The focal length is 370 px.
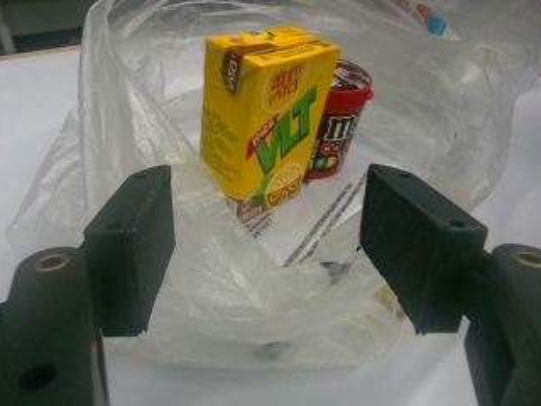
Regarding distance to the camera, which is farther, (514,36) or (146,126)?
(514,36)

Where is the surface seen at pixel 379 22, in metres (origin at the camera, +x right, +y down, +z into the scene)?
(0.089, -0.148, 0.307)

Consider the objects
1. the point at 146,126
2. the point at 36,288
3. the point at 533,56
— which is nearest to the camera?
the point at 36,288

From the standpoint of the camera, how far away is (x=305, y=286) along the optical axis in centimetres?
15.5

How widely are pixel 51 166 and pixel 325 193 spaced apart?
18.8 centimetres

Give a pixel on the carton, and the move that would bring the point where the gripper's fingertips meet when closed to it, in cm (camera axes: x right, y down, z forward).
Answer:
[267, 127], offset (-0.4, -4.2, 8.6)

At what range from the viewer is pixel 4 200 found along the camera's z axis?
0.221 meters

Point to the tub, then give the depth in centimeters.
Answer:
(340, 119), 25.2 centimeters

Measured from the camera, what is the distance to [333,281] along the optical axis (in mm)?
156

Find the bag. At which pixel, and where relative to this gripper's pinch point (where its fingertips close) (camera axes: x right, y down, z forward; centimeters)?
(141, 102), offset (-5.3, -4.1, 2.8)

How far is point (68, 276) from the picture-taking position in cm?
6.3

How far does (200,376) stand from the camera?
6.45 inches

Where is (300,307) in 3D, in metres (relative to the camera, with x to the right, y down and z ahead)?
(0.012, 0.042, 0.148)

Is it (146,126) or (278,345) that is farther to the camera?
(278,345)

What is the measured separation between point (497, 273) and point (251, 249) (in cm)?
10.7

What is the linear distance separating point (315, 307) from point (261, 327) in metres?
0.036

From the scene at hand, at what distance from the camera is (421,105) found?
327 millimetres

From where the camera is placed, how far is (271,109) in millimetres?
191

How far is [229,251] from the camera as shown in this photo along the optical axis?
0.163m

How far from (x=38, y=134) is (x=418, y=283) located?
0.298 meters
